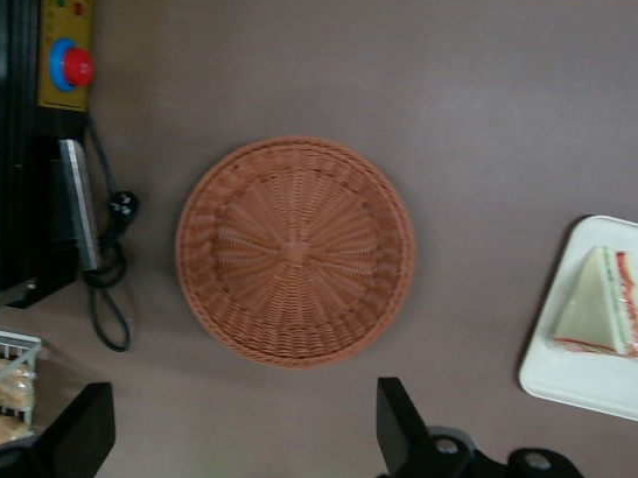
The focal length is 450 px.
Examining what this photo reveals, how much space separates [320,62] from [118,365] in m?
0.506

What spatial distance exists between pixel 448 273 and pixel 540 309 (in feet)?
0.452

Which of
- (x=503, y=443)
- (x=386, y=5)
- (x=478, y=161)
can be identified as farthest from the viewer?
(x=503, y=443)

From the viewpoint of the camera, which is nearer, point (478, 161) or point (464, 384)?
point (478, 161)

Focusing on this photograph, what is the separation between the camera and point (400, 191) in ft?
1.945

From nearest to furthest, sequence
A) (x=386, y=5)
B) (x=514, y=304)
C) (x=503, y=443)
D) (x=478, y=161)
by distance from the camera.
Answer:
(x=386, y=5) < (x=478, y=161) < (x=514, y=304) < (x=503, y=443)

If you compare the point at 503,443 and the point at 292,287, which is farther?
the point at 503,443

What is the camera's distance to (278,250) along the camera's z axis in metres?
0.599

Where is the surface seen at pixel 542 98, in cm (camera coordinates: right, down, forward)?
(27.8, -17.5, 56.7)

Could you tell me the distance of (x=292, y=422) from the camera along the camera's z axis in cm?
66.4

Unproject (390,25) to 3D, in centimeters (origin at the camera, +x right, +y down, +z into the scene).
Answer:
(8.7, -26.1, 55.1)

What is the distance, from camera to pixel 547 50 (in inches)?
21.85

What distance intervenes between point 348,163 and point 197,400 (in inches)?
16.02

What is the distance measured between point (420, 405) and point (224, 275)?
33.6cm

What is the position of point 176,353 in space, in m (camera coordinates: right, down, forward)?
(-0.204, 0.165, 0.643)

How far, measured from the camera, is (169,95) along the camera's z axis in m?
0.569

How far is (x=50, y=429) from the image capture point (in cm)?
11.3

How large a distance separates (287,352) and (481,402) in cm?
29.3

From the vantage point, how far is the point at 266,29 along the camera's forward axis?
1.814 ft

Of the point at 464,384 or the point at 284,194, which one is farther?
the point at 464,384

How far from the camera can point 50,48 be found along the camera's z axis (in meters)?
0.466

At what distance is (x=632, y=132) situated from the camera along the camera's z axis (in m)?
0.574

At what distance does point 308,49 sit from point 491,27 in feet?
0.734
